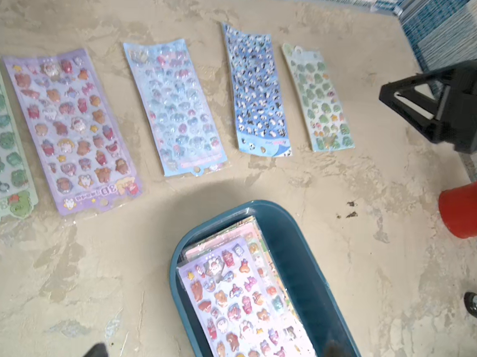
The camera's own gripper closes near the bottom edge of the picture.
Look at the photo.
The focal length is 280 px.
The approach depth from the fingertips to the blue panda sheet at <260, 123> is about 37.5 centimetres.
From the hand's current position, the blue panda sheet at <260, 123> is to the right.
